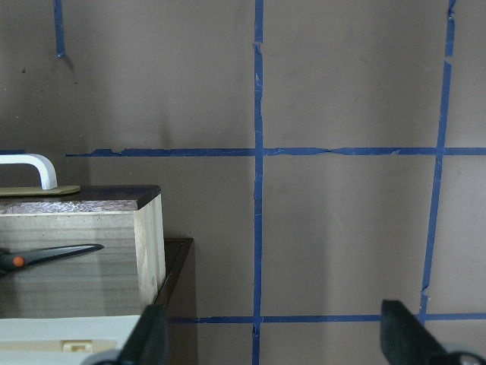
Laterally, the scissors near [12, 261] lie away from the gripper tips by 23.0 centimetres to the left.
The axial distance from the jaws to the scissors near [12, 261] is 16.6 centimetres.
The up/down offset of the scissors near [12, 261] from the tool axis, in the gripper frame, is 3.5 centimetres down.
